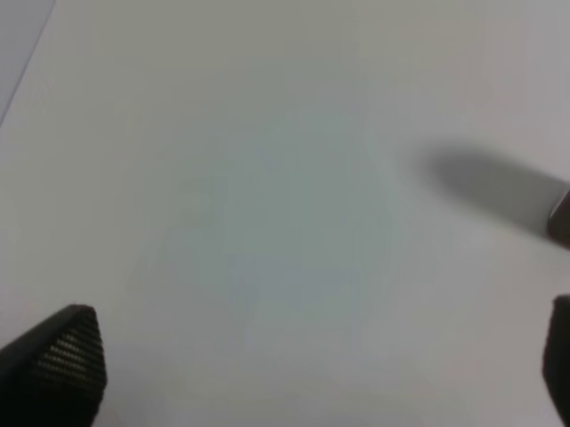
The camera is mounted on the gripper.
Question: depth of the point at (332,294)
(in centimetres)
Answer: The camera is 36.9 centimetres from the point at (332,294).

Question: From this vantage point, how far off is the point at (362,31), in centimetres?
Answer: The depth is 55.0 centimetres.

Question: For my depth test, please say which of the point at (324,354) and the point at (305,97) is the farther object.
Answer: Farther: the point at (305,97)

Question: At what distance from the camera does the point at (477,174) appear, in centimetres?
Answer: 43.3 centimetres.

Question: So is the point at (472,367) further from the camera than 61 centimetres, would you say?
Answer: No

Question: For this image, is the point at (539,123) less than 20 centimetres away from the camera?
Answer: No

